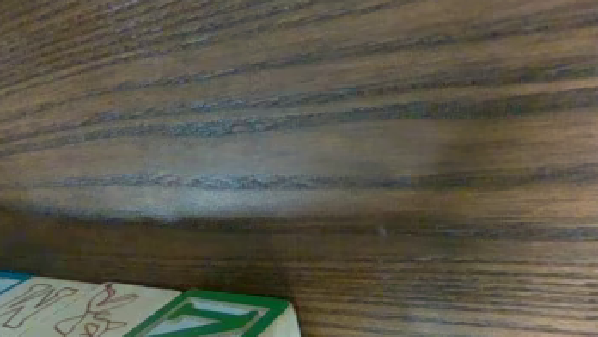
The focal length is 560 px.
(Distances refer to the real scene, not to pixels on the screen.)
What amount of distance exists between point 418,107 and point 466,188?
0.015 m

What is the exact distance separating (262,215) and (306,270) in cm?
1.4

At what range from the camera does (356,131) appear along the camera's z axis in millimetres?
96

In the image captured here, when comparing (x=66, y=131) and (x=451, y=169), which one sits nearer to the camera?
(x=451, y=169)

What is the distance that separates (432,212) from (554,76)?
1.09 inches

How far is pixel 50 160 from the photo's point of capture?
140mm

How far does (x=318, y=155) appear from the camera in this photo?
0.101 m

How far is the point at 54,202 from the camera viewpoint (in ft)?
0.475

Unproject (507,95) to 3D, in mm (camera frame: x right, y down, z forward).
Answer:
(30, -10, 83)

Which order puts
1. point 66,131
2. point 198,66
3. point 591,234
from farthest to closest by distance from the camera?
point 66,131 > point 198,66 > point 591,234

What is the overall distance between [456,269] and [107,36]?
0.083m

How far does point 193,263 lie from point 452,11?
7.7 centimetres

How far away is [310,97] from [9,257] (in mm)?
120

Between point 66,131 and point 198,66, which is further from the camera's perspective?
point 66,131

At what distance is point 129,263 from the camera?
13.7 centimetres

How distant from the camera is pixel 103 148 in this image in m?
0.129

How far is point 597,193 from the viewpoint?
81 millimetres

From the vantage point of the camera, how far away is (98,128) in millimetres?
127

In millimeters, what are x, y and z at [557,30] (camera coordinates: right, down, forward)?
(34, -18, 77)

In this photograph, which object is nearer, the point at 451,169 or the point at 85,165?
the point at 451,169

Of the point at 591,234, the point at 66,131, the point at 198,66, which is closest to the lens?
the point at 591,234

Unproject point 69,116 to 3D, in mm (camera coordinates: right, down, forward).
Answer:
(-55, -12, 131)

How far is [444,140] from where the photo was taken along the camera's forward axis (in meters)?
0.089
